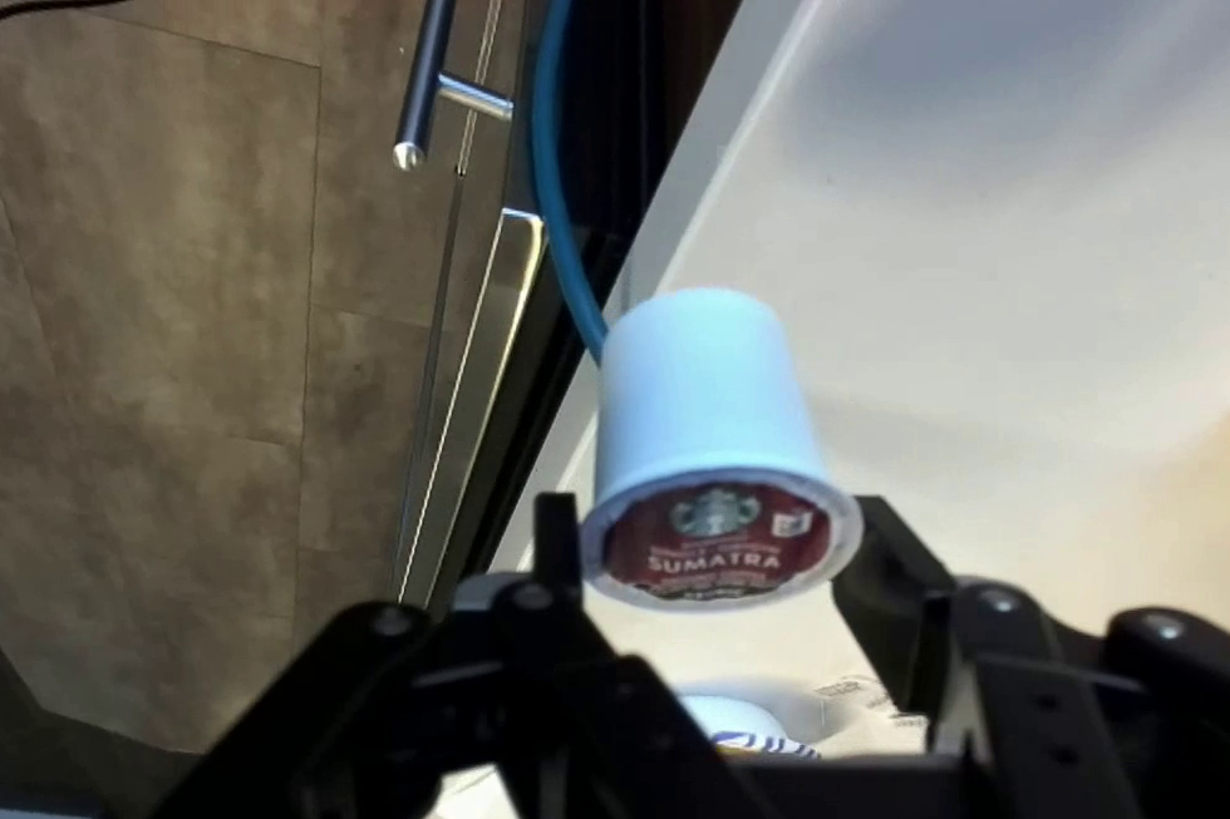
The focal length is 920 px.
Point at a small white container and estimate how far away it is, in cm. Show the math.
Pixel: (722, 528)
Endpoints: (721, 290), (721, 610)
Size in pixels = 610 − 290 = 320 px
Real size ≈ 5.7 cm
Distance = focal length × real size ÷ size in pixels = 920 × 5.7 ÷ 320 = 16.4 cm
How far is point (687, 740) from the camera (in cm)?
9.0
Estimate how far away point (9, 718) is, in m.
3.58
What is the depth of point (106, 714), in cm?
347.8
